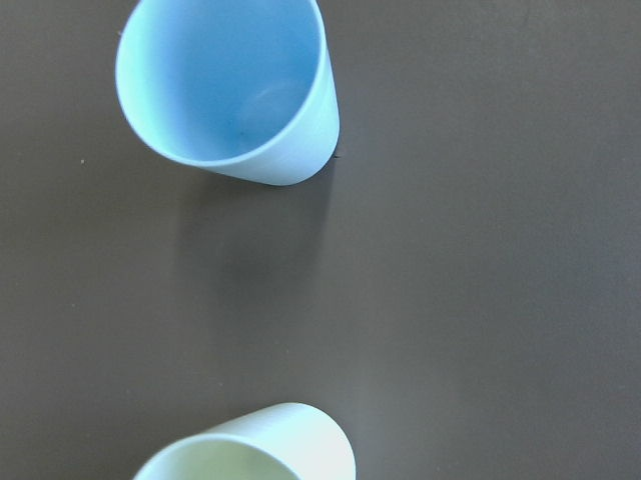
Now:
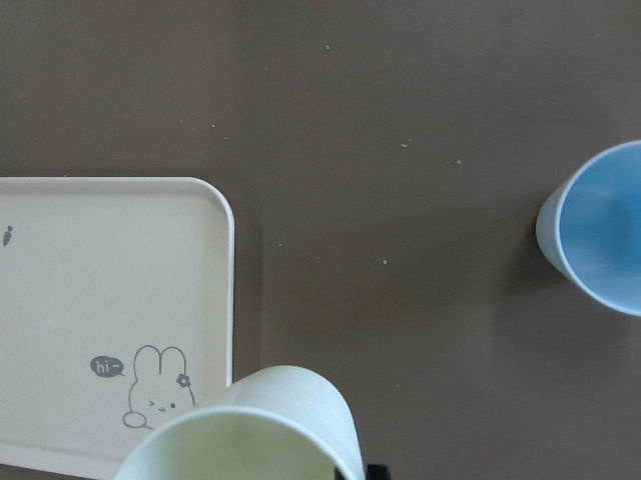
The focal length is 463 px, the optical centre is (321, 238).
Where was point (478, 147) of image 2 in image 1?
hidden
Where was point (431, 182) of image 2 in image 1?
hidden
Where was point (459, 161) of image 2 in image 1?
hidden
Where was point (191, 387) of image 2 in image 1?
out of view
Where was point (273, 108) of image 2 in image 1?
out of view
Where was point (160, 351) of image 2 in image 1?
out of view
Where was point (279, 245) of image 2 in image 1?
out of view
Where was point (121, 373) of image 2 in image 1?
out of view
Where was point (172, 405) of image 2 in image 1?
out of view
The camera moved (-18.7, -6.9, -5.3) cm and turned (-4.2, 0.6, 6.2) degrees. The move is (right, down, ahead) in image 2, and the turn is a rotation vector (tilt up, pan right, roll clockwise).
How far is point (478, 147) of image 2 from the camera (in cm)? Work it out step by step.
In image 1: hidden, so can't triangulate
Depth by eye: about 29.0 cm
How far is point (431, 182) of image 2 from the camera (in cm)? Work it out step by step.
In image 1: hidden, so can't triangulate
Depth by eye: about 29.6 cm
